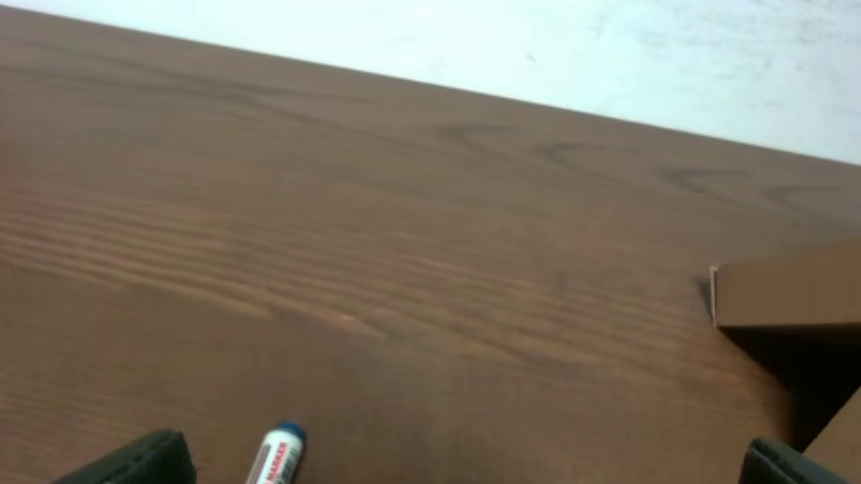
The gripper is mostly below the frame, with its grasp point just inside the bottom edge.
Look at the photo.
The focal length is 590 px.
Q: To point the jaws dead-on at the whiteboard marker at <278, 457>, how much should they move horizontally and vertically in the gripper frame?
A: Left: 2.9 inches, then down: 4.0 inches.
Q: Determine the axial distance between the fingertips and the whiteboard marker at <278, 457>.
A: Approximately 4.1 inches.
